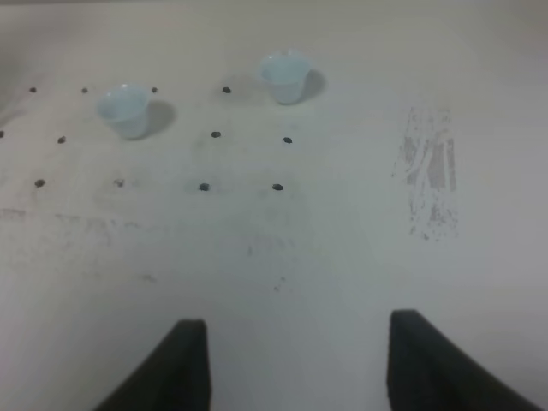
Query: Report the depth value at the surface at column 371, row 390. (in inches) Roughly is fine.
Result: 14 inches.
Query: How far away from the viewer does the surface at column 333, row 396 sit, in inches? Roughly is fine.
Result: 14 inches.
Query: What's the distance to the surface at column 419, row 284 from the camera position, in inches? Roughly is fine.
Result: 16 inches.
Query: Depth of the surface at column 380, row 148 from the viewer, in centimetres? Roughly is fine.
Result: 50 centimetres.
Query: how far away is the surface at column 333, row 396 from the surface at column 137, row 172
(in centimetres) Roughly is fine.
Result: 29 centimetres.
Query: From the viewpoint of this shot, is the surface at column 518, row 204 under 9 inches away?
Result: No.
